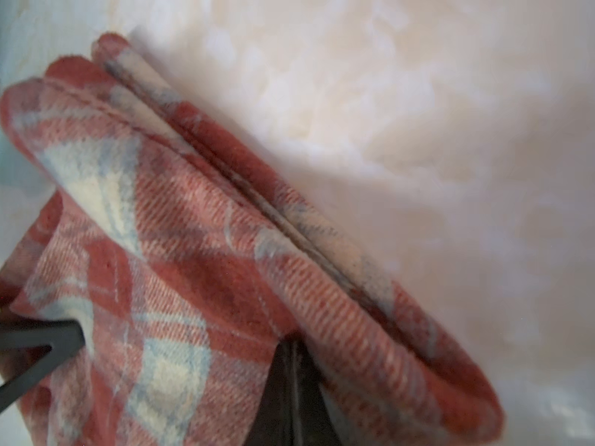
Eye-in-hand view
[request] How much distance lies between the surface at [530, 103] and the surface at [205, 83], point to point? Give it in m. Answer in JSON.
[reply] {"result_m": 0.129}
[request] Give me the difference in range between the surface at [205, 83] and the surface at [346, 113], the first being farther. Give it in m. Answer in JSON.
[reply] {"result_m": 0.030}
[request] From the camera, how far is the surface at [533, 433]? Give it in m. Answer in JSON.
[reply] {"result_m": 0.076}
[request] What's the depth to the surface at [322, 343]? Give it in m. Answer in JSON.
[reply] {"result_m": 0.081}
